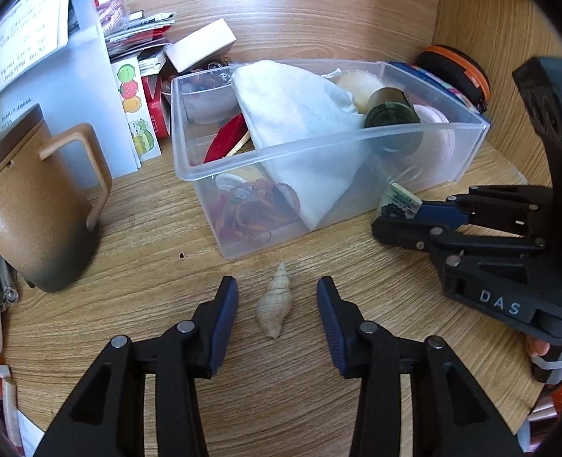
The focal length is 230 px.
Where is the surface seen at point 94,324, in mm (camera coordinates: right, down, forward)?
(-119, 62, 103)

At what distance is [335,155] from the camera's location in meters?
0.100

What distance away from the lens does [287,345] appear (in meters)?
0.109

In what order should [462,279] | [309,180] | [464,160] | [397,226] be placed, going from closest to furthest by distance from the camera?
[462,279], [309,180], [397,226], [464,160]

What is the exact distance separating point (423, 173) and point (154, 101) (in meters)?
0.249

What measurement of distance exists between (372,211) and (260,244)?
0.293 feet

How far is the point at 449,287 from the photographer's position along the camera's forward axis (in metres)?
0.080

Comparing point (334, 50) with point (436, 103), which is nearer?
point (436, 103)

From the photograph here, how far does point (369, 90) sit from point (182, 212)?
0.638 ft

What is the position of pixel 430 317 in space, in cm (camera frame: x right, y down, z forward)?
(9.3, 5.6, 11.5)

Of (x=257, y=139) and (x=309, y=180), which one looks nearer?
(x=309, y=180)

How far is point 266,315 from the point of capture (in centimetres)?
11.2

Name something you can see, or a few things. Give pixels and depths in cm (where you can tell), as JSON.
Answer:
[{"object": "white folder", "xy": [86, 74]}, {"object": "wooden table", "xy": [316, 415], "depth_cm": 8.5}, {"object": "pink-white box", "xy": [203, 44], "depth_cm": 17.3}, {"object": "brown lidded mug", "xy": [32, 198]}, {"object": "small cream spiral shell", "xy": [274, 305], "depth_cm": 11.3}, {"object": "orange-trimmed black pouch", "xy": [457, 74]}]

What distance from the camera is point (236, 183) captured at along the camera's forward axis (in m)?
0.091

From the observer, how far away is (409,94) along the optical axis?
21.1cm

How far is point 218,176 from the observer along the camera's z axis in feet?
0.274

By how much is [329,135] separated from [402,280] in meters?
0.100

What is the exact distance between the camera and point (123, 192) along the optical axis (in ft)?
0.576
